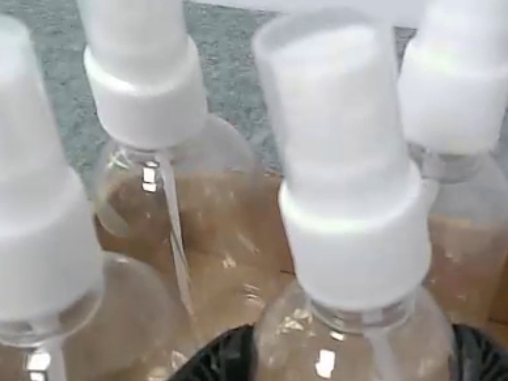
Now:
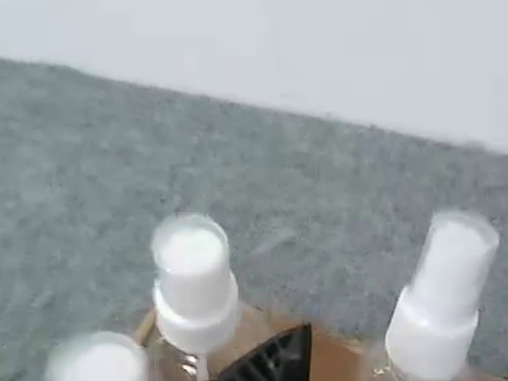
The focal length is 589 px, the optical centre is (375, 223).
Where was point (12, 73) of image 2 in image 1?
out of view
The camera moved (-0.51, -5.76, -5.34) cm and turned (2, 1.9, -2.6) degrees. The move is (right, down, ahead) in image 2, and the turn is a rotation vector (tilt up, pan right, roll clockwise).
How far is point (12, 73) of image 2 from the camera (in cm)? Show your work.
Match in image 1: out of view, so can't triangulate
Depth ≈ 53.5 cm
